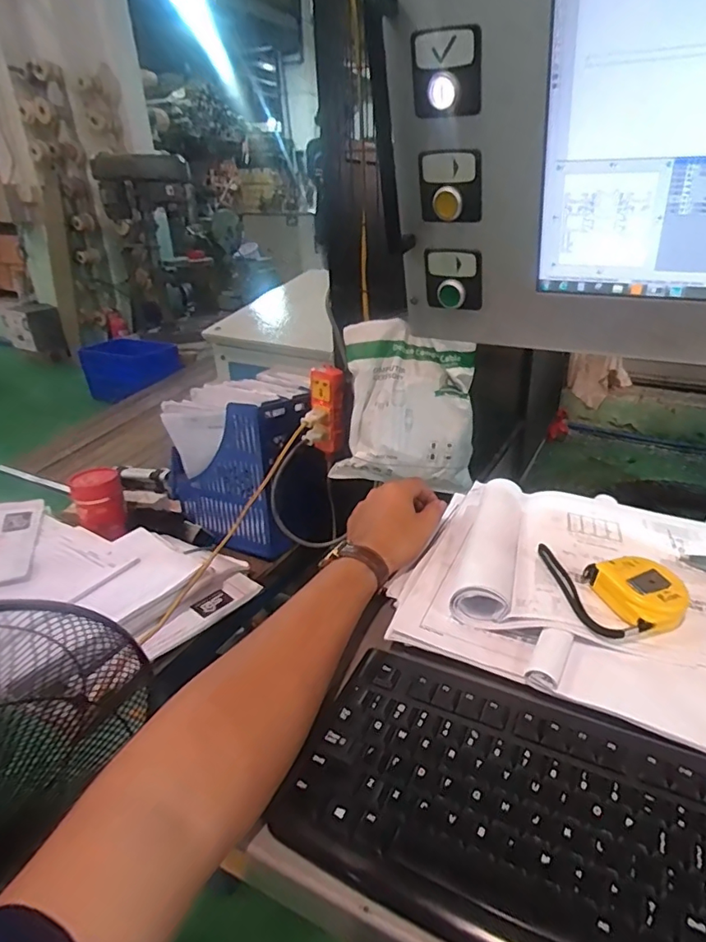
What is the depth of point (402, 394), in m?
0.79
